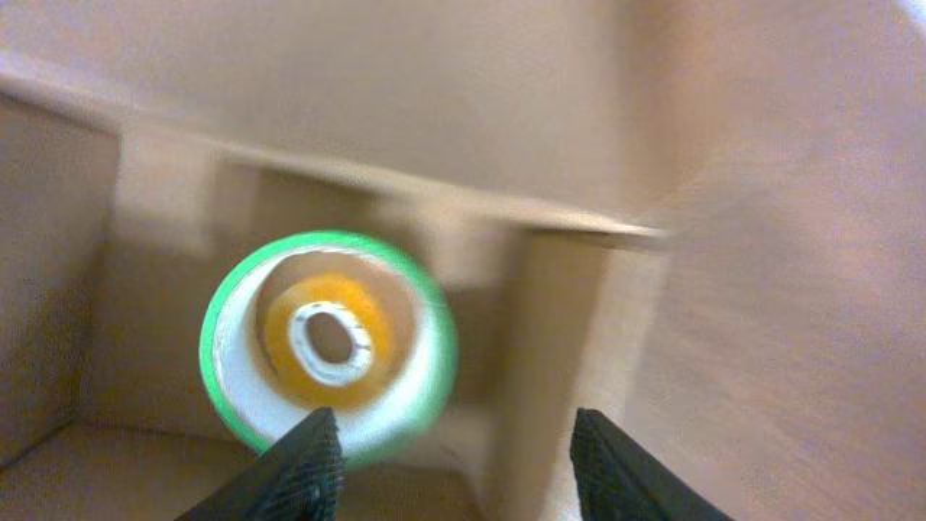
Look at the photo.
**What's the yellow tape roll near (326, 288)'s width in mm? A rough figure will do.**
55 mm

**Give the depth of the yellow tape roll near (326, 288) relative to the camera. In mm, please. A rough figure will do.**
217 mm

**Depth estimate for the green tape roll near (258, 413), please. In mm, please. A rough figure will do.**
181 mm

